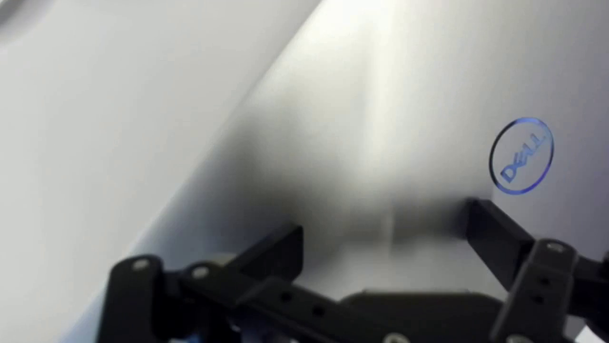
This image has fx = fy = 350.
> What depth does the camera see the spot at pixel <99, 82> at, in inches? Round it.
8 in
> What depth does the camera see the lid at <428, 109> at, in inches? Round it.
6 in
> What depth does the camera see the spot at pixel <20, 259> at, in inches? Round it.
8 in
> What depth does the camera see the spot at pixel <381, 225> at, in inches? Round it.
6 in
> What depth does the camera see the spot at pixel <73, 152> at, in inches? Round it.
8 in
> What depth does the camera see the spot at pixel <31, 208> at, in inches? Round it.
8 in
